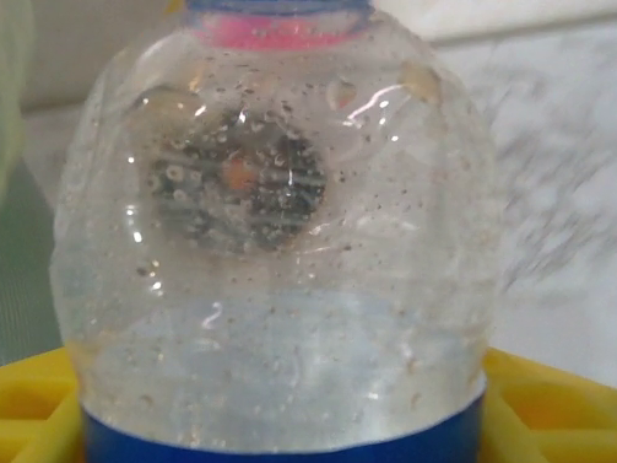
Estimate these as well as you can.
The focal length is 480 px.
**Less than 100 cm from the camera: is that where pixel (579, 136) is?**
yes

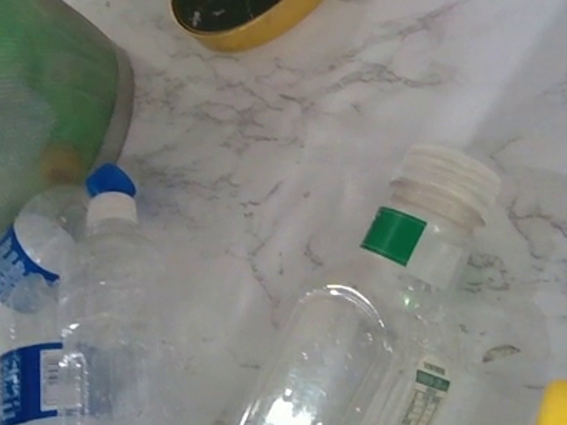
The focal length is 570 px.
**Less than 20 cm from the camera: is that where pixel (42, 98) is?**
no

